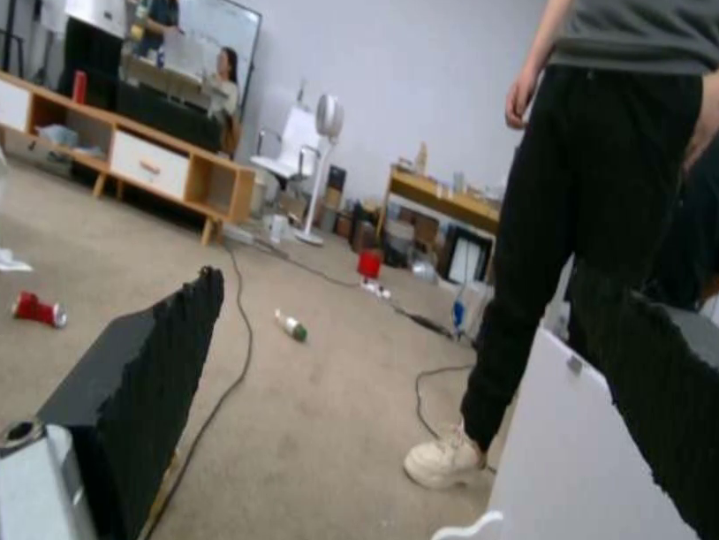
- the surface at x=143, y=208 z-depth (m): 2.7
- range to the surface at x=25, y=409 (m): 0.9
- the surface at x=74, y=29 farther than the surface at x=293, y=315 by (m): 0.9
